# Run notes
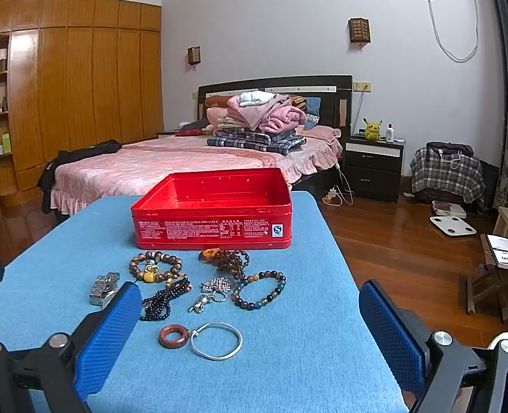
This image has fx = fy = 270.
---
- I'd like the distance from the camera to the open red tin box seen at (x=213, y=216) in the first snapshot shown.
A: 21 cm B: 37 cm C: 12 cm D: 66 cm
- B
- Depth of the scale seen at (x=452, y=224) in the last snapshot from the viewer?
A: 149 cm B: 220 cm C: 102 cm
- A
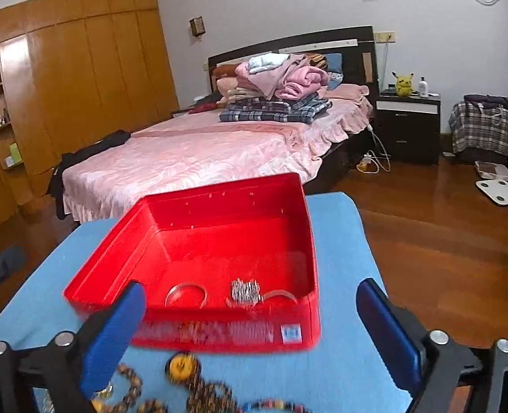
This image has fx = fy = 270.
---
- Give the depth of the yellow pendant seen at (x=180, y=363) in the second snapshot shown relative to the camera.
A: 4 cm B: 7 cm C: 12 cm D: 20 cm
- D
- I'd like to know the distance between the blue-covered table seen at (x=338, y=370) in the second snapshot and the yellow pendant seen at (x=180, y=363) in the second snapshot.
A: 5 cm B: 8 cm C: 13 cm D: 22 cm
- C
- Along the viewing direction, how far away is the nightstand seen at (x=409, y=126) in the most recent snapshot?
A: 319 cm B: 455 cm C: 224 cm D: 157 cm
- D
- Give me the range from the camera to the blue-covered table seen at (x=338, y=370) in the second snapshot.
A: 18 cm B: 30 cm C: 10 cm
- A
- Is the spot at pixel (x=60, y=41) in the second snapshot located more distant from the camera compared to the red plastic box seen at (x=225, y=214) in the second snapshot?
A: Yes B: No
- A
